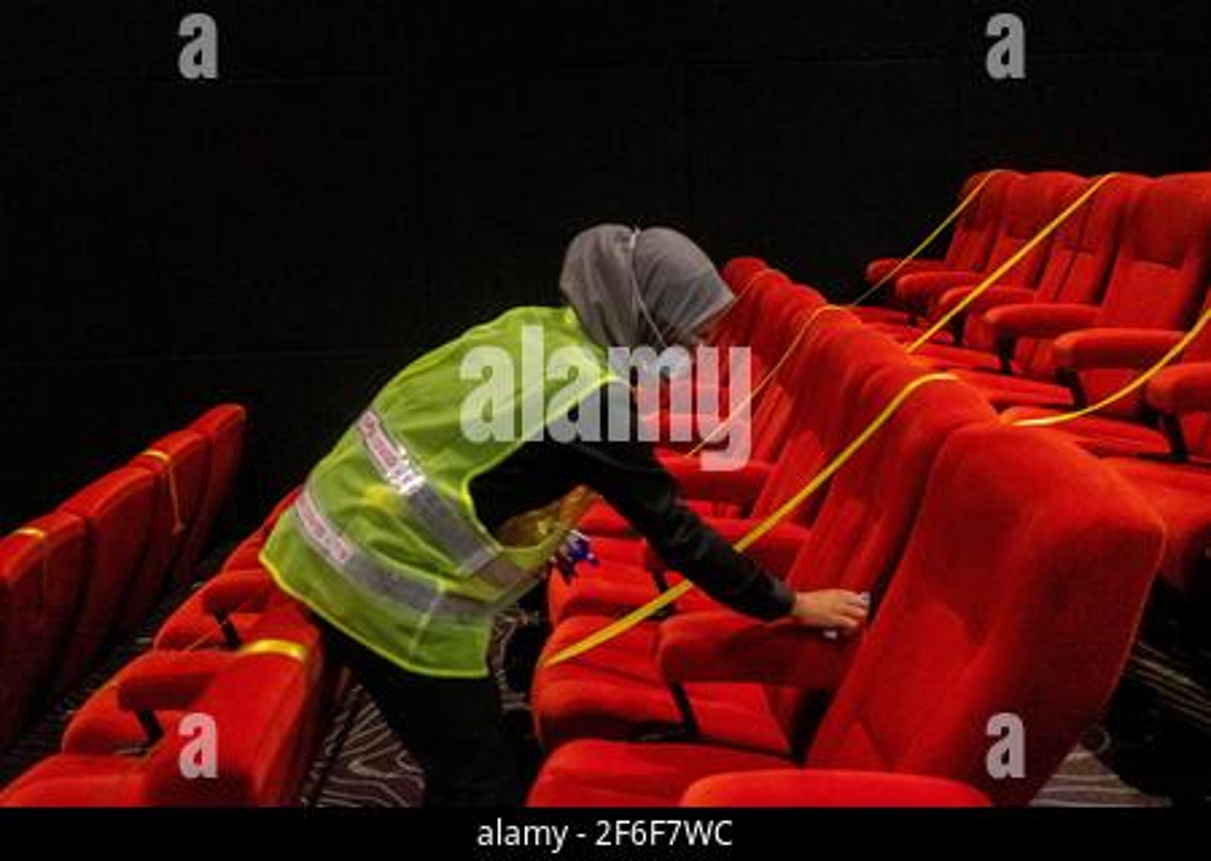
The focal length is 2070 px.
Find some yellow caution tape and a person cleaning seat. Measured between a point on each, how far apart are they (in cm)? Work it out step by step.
Yellow caution tape: at (752, 536), depth ≈ 384.6 cm
Person cleaning seat: at (504, 501), depth ≈ 326.4 cm
Offset across the image ≈ 44.1 cm
Depth offset = 384.6 − 326.4 = 58.2 cm
Distance = √(offset across the image² + depth offset²) = √(44.1² + 58.2²) = 73.0 cm
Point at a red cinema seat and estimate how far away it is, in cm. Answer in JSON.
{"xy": [935, 647], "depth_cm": 305.9}
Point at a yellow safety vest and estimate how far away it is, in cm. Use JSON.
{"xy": [421, 499], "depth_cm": 324.7}
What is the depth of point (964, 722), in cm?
281.8
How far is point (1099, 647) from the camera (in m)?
2.745
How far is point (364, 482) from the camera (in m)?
3.315
